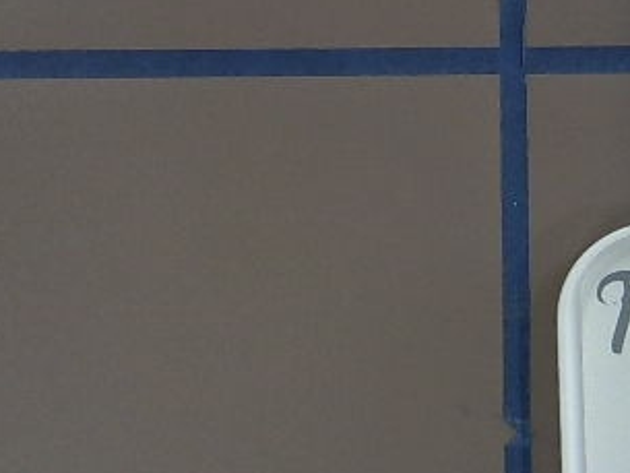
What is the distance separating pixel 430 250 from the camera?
0.348 metres

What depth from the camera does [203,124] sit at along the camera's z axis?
34.7 cm

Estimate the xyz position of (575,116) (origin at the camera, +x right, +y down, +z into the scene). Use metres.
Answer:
(0.095, -0.044, 0.345)

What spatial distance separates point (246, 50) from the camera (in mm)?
346

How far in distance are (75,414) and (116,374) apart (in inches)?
0.80

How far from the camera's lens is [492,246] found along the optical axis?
34.7 cm

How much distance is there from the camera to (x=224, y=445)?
352mm

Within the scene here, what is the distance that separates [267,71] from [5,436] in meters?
0.161

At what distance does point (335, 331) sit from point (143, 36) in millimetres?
126

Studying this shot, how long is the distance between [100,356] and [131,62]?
0.346ft

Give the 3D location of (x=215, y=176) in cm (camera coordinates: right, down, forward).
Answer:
(-3.5, -2.2, 34.8)

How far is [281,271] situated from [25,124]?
104mm

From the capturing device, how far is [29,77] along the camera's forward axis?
0.348 meters

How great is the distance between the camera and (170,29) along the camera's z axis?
34.6cm

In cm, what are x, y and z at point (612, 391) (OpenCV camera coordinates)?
(10.9, 5.7, 34.5)

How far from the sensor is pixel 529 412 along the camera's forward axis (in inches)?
13.74

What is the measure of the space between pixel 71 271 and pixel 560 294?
0.575 feet

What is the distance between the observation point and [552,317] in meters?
0.347
